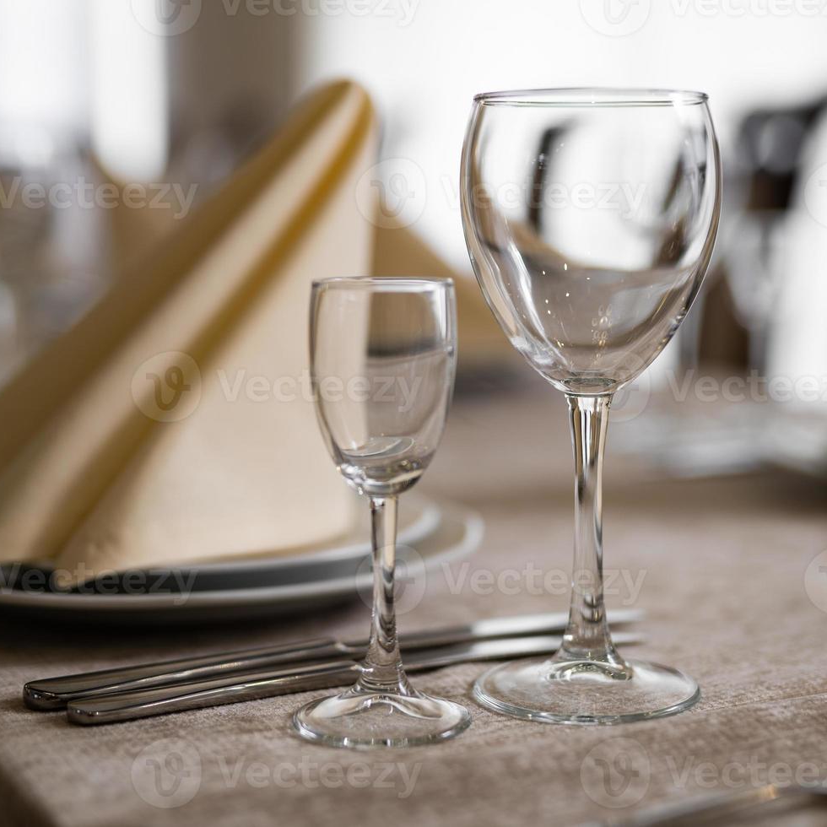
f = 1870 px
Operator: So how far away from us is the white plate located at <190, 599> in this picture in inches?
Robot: About 25.7 inches.
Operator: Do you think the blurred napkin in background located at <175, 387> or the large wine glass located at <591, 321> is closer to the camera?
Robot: The large wine glass.
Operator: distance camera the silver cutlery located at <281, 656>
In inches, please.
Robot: About 24.8 inches.
